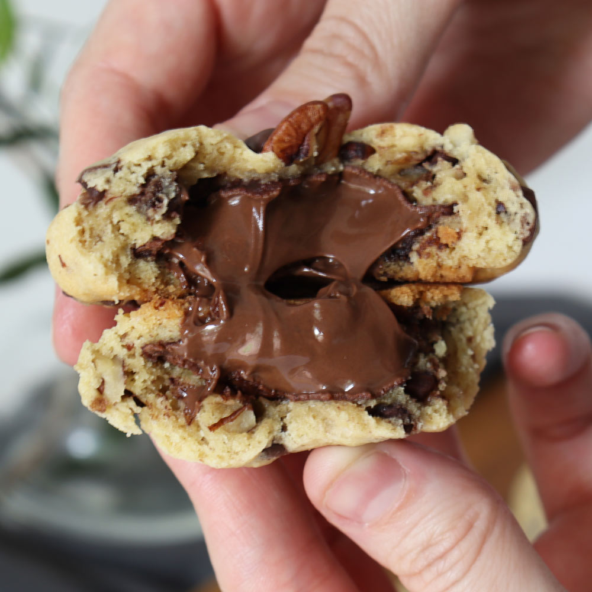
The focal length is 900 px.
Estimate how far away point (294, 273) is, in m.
0.163
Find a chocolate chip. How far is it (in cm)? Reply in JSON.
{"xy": [393, 414], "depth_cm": 15.5}
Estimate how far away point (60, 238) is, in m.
0.149
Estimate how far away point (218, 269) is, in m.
0.156
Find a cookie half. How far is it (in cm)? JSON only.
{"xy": [217, 159], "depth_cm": 15.4}
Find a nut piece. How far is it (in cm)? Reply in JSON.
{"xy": [311, 131], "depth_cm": 15.1}
